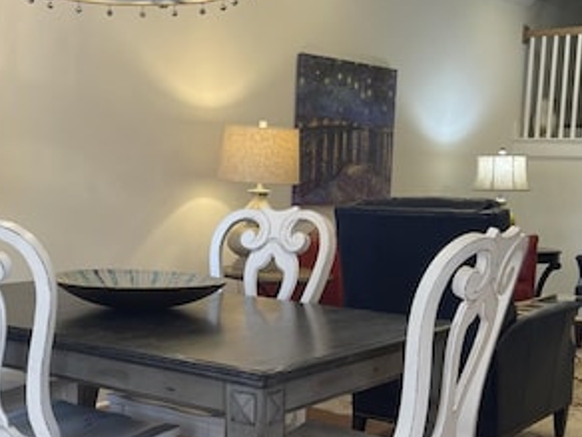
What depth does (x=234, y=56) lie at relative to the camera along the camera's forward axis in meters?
5.38

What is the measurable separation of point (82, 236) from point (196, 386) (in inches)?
96.2

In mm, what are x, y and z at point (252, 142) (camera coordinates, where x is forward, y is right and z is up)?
(4939, -197, 375)

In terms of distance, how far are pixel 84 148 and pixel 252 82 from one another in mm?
1429

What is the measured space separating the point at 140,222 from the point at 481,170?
3574mm

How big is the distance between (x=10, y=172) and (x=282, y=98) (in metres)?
2.17

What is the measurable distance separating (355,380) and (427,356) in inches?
10.1

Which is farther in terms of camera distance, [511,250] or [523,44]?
[523,44]

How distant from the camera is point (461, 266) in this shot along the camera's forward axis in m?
2.15

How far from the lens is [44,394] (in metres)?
2.20

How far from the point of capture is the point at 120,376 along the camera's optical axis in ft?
7.30

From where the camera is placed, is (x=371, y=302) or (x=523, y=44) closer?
(x=371, y=302)

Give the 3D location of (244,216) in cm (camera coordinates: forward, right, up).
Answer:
(326, -16, 1)

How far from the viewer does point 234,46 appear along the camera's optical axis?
212 inches

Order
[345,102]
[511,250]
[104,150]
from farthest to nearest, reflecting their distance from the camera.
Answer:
[345,102], [104,150], [511,250]

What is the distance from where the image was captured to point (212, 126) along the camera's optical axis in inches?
207

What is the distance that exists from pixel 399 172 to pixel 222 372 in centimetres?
521

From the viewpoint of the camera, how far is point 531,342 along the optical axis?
12.9 ft

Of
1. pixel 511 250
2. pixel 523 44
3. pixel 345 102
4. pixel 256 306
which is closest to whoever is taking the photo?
pixel 511 250

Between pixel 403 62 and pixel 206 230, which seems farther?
pixel 403 62

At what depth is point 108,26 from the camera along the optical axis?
4498 millimetres

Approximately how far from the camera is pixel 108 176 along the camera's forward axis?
14.9ft

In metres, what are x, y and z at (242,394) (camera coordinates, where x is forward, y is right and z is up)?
(2.02, -0.10, -0.36)
